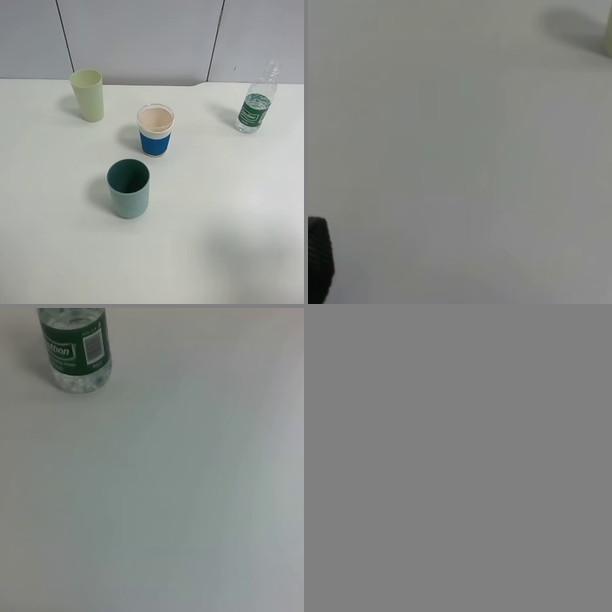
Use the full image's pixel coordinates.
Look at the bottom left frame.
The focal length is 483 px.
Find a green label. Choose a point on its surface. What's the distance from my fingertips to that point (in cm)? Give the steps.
Where the fingertips would meet: pixel (180, 610), depth ≈ 12.0 cm
Green label: pixel (74, 349), depth ≈ 44.7 cm
Ahead = object depth − fingertip depth = 44.7 − 12.0 = 32.7 cm
Right of the fingertips ≈ -8.5 cm
Down from the fingertips ≈ -15.5 cm
Distance = √(ahead² + right² + down²) = √(32.7² + (-8.5)² + (-15.5)²) = 37.2 cm
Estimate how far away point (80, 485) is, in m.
0.413
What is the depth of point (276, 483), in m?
0.418
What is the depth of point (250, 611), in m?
0.349
